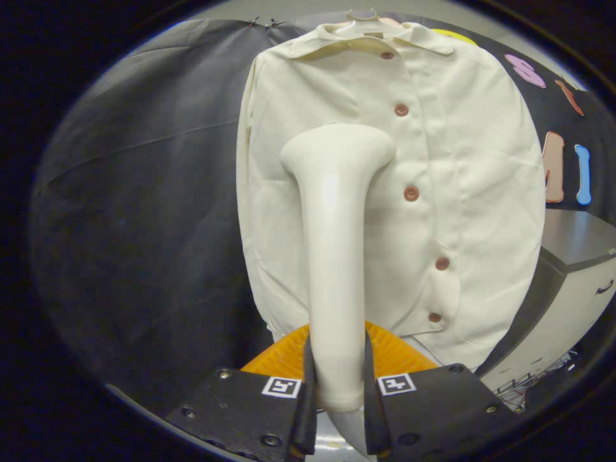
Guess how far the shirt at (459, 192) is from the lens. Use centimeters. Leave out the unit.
16.6
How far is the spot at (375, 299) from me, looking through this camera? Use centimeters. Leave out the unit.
21.5
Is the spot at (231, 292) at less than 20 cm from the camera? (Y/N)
N
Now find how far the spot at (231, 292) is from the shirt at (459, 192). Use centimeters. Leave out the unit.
45.1
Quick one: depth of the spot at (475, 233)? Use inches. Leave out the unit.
6.5
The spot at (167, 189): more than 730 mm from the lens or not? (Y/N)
N
